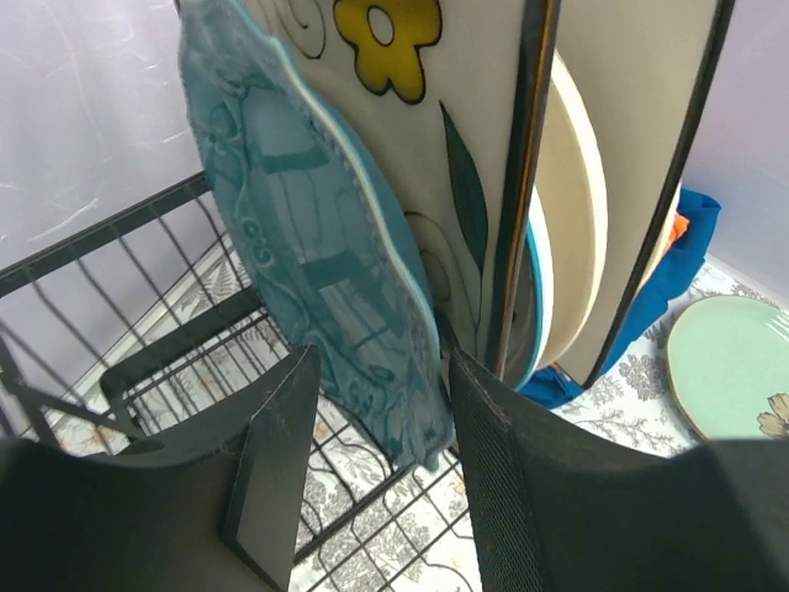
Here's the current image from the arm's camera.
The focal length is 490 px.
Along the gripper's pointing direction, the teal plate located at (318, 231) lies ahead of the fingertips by 3.0 in.
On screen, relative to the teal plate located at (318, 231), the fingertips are lower.
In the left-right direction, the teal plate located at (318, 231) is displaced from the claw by 1.1 in to the left.
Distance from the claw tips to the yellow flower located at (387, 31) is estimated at 3.6 in.
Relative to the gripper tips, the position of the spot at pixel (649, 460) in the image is lower.
